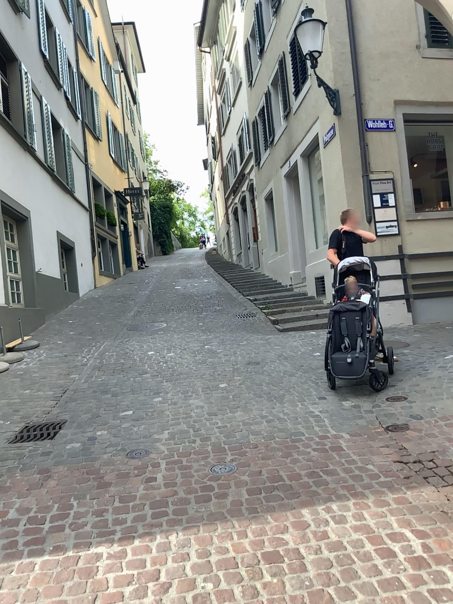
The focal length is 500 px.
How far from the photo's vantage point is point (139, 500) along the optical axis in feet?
9.66

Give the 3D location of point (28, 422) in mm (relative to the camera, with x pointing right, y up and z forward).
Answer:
(-1787, -1151, 4559)

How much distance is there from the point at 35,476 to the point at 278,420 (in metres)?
1.88

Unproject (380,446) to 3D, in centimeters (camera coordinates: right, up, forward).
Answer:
(109, -106, 355)

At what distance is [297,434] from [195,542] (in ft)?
5.00

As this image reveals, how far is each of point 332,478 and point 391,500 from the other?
1.29 ft

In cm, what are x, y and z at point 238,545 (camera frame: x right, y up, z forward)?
(6, -122, 245)

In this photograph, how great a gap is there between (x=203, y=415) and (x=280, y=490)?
1462mm

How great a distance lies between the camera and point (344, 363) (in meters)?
4.72

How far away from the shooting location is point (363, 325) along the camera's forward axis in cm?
495

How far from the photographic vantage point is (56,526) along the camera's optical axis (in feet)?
8.89

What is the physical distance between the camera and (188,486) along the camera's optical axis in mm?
3084

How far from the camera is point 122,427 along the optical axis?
13.8 feet

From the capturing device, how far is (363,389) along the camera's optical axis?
4691 mm

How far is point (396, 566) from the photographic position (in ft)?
7.26

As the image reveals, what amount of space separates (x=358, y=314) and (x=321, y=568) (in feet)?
9.87

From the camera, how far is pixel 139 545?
98.3 inches
